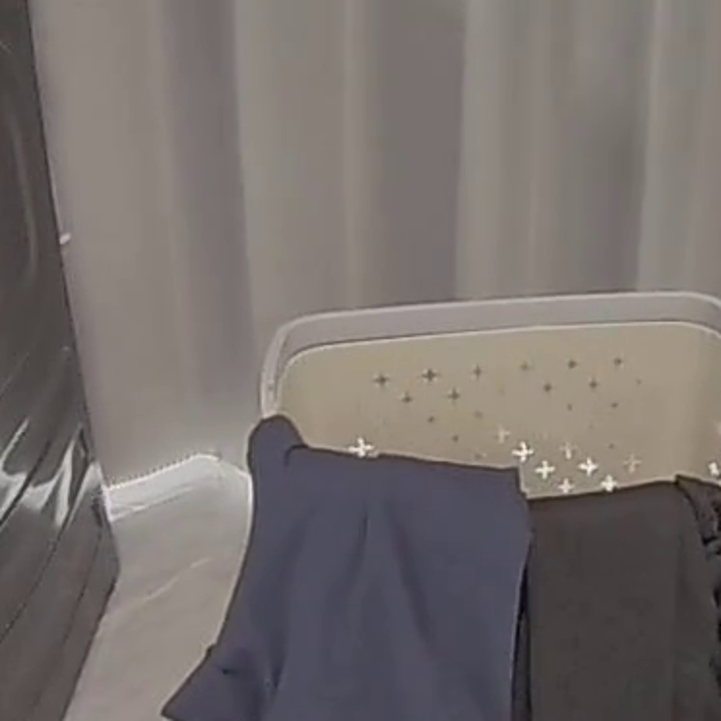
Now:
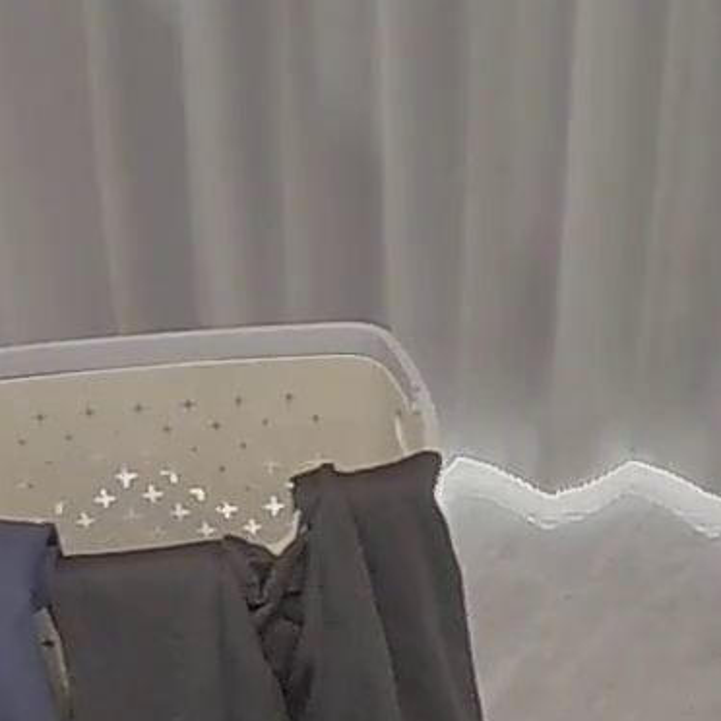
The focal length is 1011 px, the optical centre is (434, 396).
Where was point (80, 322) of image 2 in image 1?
[320, 299]
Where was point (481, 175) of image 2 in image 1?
[720, 163]
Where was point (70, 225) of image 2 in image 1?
[320, 203]
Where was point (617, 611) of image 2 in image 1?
out of view
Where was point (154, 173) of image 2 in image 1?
[410, 153]
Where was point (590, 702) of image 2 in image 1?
out of view
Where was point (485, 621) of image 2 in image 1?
out of view
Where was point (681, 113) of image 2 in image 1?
out of view
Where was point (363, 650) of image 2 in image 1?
out of view
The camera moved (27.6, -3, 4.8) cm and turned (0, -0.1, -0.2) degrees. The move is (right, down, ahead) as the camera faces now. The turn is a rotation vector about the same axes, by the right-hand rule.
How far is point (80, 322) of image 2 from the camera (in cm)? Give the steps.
In image 1: (320, 299)
Lens distortion: too large to triangulate
Estimated depth ≈ 111.9 cm
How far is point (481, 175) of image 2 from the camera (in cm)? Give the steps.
In image 1: (720, 163)
Lens distortion: too large to triangulate
Estimated depth ≈ 105.3 cm
